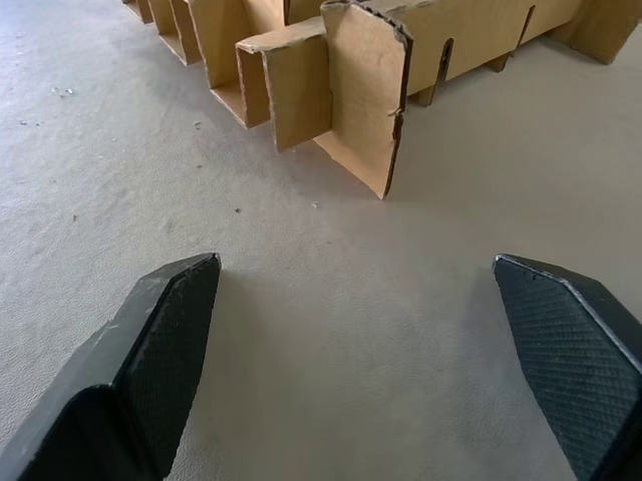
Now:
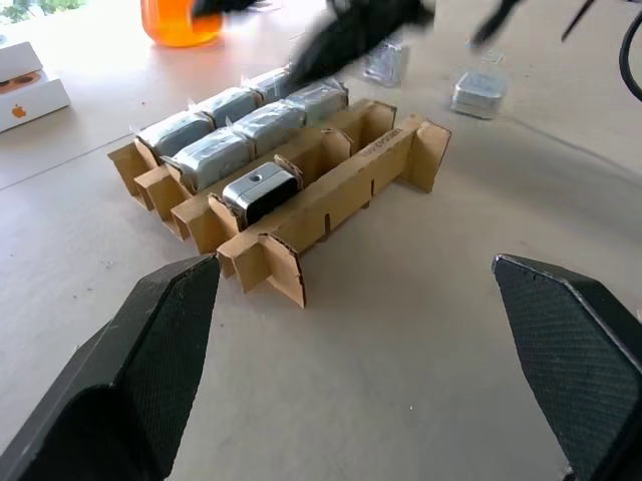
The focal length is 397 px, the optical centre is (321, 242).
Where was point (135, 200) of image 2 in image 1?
[128, 10]
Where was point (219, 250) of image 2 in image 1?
[240, 44]
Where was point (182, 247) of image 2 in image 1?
[183, 74]
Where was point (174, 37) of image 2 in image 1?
out of view
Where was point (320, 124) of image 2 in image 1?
out of view
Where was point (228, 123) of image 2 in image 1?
out of view
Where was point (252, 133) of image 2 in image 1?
out of view
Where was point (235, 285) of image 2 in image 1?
[266, 137]
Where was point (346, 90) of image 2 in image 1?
out of view
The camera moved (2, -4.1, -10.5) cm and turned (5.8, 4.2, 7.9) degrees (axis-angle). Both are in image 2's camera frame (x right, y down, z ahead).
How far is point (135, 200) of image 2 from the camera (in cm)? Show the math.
In image 1: (128, 10)
Lens distortion: small
Without the rotation = (128, 10) rotated by (-5.8, -4.2, -7.9) degrees = (74, 83)
Disparity in y = 83 - 200 = -117 px
Pixels from centre = 83 - 242 = -159 px
Depth = (focal length * move down - pixels from centre * move ahead) / disparity = (397 * (-4.1) - (-159) * (-10.5)) / (-117) = (-1627.7 - 1669.5) / (-117) = -3297.2 / (-117) = 28.2 cm
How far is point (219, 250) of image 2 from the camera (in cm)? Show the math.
In image 1: (240, 44)
Lens distortion: small
Without the rotation = (240, 44) rotated by (-5.8, -4.2, -7.9) degrees = (190, 103)
Disparity in y = 103 - 250 = -147 px
Pixels from centre = 103 - 242 = -139 px
Depth = (focal length * move down - pixels from centre * move ahead) / disparity = (397 * (-4.1) - (-139) * (-10.5)) / (-147) = (-1627.7 - 1459.5) / (-147) = -3087.2 / (-147) = 21.0 cm
